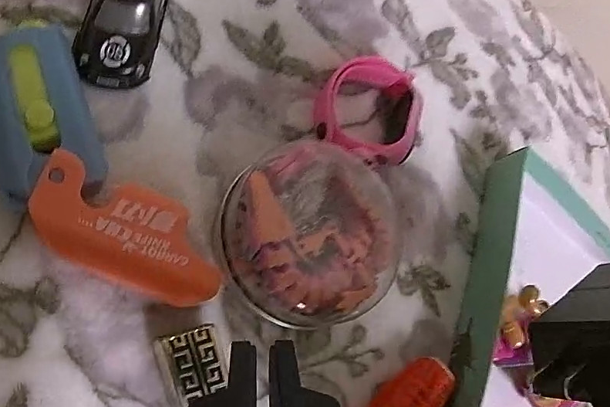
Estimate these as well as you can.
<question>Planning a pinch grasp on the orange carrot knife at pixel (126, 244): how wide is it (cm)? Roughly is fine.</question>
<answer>3</answer>
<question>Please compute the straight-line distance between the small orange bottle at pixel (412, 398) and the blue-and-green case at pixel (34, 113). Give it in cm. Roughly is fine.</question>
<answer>18</answer>
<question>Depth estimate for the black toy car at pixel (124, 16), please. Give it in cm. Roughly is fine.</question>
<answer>17</answer>
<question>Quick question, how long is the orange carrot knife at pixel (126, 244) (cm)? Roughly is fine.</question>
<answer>7</answer>
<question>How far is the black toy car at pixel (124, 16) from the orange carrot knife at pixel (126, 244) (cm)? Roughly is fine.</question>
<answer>9</answer>
